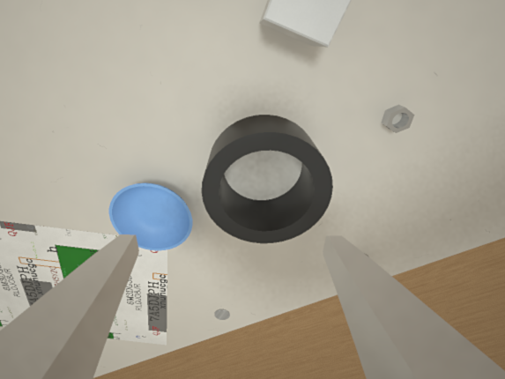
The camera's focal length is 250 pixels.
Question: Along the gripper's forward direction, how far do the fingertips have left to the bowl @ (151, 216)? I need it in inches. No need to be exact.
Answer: 5 inches.

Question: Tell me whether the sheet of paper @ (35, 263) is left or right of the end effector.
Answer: I'm going with left.

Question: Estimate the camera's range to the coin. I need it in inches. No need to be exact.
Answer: I'd estimate 14 inches.

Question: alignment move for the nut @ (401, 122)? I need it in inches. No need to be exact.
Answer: Go 6 inches to the right and 1 inch up.

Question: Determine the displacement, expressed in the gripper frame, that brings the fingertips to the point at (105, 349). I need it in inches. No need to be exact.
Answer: Approximately 8 inches to the left, 14 inches down and 5 inches forward.

